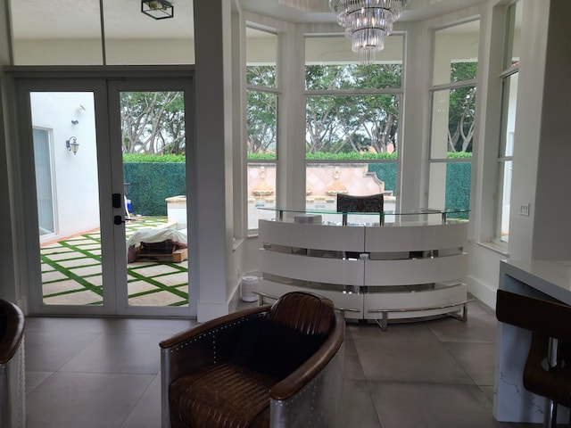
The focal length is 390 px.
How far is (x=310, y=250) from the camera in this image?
392cm

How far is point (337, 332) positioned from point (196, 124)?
2490 millimetres

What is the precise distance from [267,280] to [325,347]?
7.99 ft

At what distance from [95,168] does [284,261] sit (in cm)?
214

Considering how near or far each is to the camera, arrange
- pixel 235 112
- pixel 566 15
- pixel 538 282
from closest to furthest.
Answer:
1. pixel 538 282
2. pixel 566 15
3. pixel 235 112

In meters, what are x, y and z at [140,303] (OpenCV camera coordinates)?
(-1.54, 0.95, 4.11)

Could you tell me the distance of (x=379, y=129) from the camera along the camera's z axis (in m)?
5.83

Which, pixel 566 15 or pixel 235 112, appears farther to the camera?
pixel 235 112

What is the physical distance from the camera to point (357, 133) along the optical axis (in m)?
5.85

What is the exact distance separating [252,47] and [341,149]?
193cm

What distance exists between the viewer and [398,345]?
345cm

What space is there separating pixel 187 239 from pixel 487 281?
3.53m

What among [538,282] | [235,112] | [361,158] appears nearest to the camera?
[538,282]

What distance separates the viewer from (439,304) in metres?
3.89

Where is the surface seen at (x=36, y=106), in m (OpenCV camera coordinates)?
(-2.53, -1.09, 3.91)

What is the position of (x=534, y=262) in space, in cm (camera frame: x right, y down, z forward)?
(154, 30, 238)

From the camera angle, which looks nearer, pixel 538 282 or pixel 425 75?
pixel 538 282

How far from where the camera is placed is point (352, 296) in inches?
149

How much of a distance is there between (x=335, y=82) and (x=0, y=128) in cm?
420

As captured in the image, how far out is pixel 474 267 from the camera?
4.93 meters

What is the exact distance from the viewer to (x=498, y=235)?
476 centimetres

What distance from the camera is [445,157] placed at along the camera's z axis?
5453 millimetres

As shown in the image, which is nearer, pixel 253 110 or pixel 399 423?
pixel 399 423
